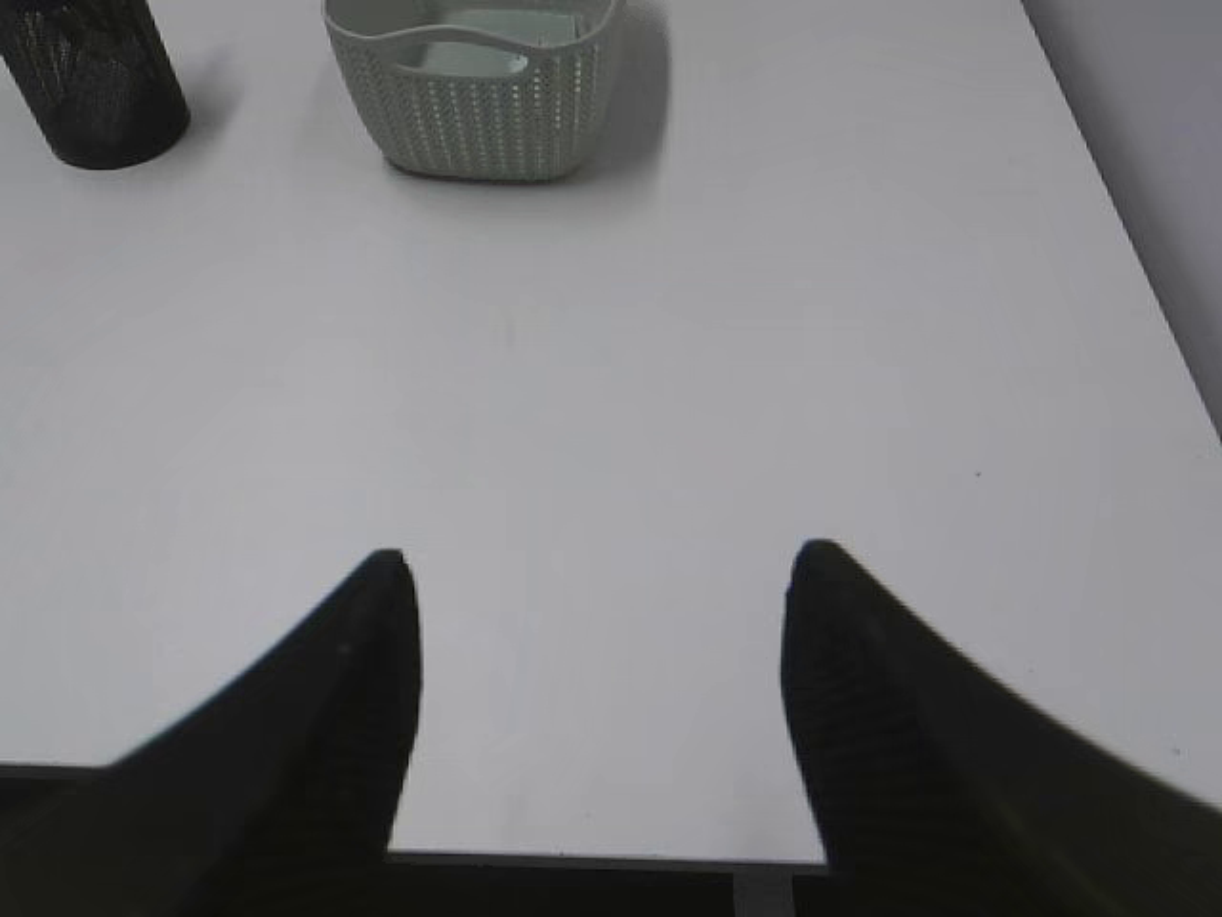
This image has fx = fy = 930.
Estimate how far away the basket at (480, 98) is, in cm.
47.7
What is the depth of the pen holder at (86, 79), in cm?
47.4
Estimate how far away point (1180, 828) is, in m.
0.063
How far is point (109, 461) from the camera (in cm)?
39.9
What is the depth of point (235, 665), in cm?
34.5
